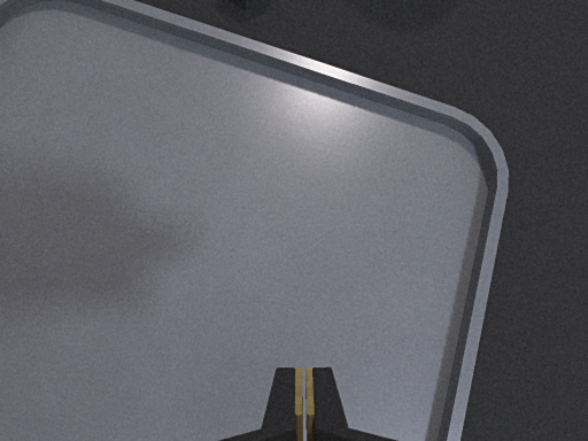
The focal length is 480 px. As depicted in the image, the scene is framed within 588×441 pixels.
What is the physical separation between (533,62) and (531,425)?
19.3 cm

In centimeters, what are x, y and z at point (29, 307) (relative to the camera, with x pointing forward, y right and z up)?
(20.9, -11.5, -3.8)

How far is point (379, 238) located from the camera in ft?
0.765

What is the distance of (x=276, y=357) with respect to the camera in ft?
0.703

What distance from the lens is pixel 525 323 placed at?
0.233 metres

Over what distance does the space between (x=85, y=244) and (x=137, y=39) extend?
0.355ft

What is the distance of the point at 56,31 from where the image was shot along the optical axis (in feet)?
0.796

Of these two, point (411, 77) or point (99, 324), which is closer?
point (99, 324)

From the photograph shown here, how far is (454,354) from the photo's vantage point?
223 mm

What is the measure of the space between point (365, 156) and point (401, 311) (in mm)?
79

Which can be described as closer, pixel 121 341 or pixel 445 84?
pixel 121 341

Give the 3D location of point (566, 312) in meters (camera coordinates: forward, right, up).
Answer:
(0.237, 0.135, -0.046)

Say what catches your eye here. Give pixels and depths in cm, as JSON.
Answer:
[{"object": "tray", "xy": [227, 232], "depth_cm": 22.6}]

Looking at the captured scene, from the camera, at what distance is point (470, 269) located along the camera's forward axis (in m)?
0.234

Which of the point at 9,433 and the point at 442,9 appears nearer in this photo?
the point at 9,433

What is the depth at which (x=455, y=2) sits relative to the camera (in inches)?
10.87

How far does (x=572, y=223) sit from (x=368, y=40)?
14.5 centimetres

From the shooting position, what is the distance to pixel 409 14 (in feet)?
0.889
